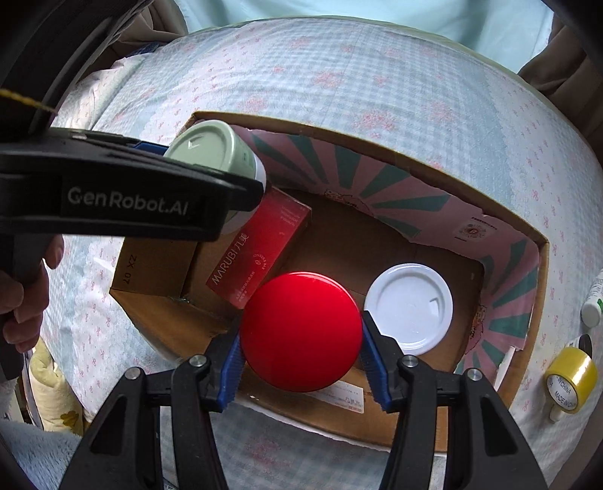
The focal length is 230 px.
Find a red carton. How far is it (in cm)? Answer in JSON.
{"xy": [260, 241], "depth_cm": 18.7}
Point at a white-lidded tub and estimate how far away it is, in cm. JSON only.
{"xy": [409, 308], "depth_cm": 15.1}
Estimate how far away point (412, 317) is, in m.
0.15
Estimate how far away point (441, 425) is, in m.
0.12
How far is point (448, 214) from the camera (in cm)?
14.0
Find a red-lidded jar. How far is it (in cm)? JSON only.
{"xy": [300, 331], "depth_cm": 9.2}
